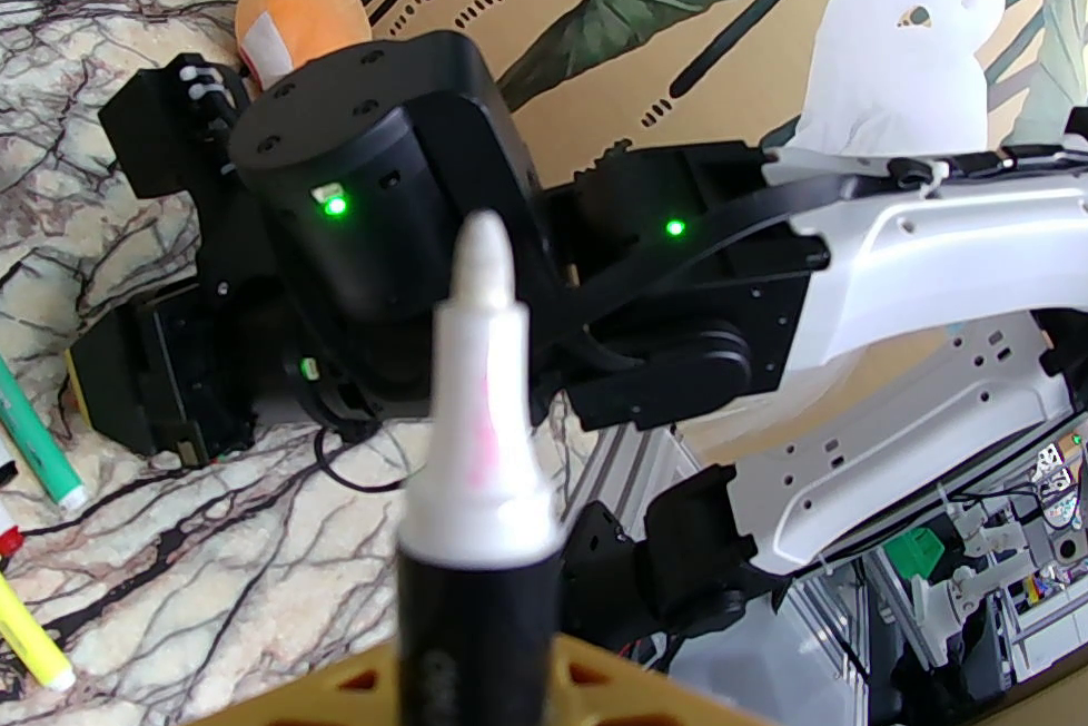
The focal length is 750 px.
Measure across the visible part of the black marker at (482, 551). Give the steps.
Physical size ~ 1.3 cm
Opposite edges: (398, 551), (559, 551)
Size in pixels = 559 - 398 = 161 px
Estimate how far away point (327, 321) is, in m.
0.222
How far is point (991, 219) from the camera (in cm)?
20.6
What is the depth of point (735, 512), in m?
0.378
